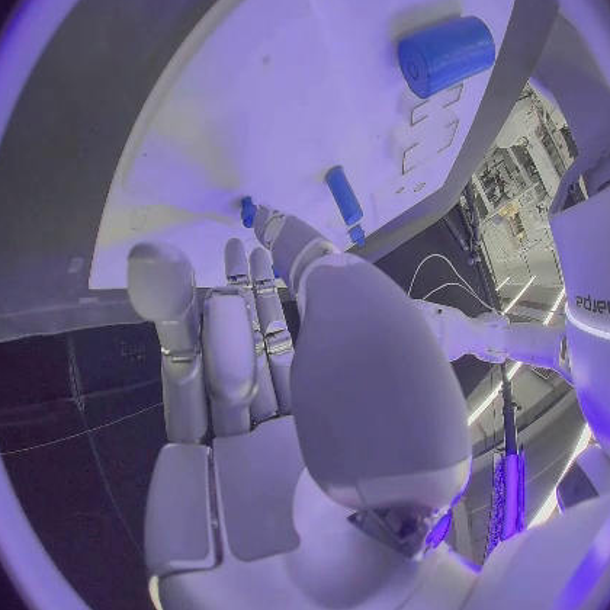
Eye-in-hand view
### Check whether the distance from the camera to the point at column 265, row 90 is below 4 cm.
No

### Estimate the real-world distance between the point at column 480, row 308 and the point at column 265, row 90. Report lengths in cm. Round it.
92 cm

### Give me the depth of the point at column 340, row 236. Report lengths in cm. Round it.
30 cm

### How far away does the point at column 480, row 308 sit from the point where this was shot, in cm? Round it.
61 cm

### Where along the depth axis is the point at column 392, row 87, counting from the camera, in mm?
98 mm

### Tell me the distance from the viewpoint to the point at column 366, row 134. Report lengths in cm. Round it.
14 cm

